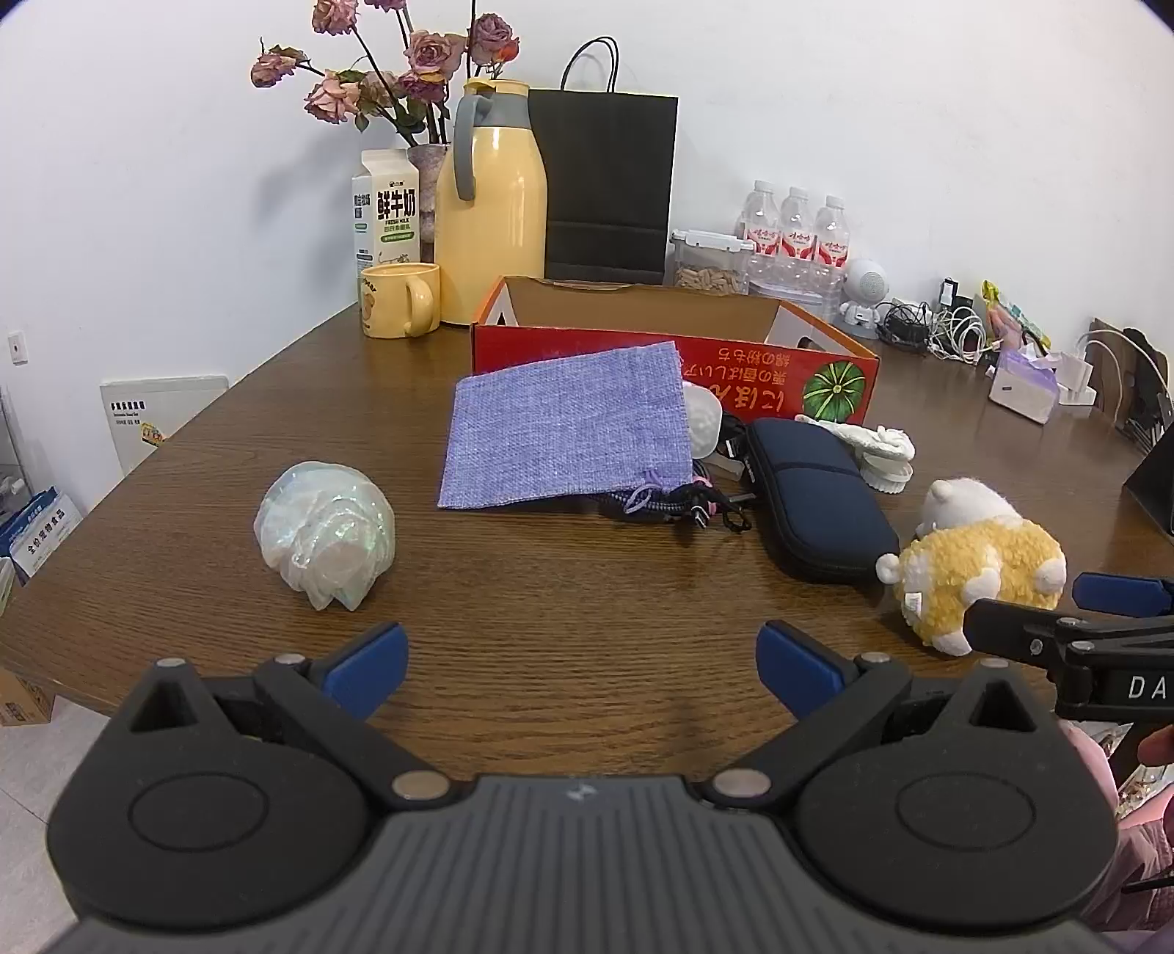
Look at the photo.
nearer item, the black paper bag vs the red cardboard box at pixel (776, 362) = red cardboard box
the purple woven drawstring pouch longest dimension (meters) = 0.14
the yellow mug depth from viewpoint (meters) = 0.56
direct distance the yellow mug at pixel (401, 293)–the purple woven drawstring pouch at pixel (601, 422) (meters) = 0.38
